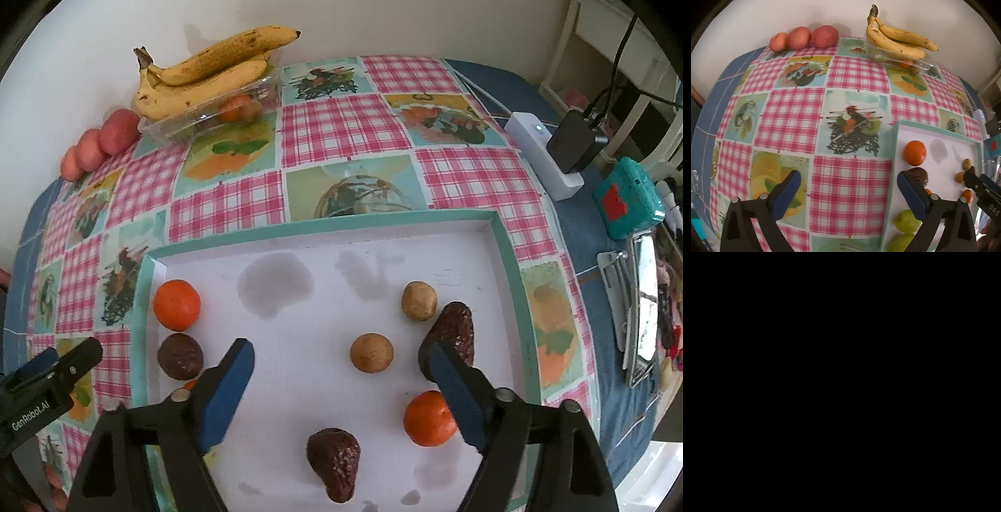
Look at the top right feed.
Depth of the surface at <828, 186> from the viewer (centimeters)?
It's about 15.8 cm away.
For this image, determine the depth of the checked tablecloth at pixel <791, 120>. Give it in centimeters.
Estimated at 18.7 cm.
Depth estimate for the surface at <763, 113>, please. Give it in centimeters.
About 18.8 cm from the camera.
Compute the depth of the surface at <784, 184> in camera coordinates. Give it in centimeters.
Somewhere near 7.8 cm.
What's the distance from my viewpoint to the surface at <899, 79> (centimeters)?
Depth: 23.0 cm.
How far apart, point to point, are the surface at <828, 186> and the checked tablecloth at pixel <791, 120> (centimeters)?
The distance is about 12.4 cm.
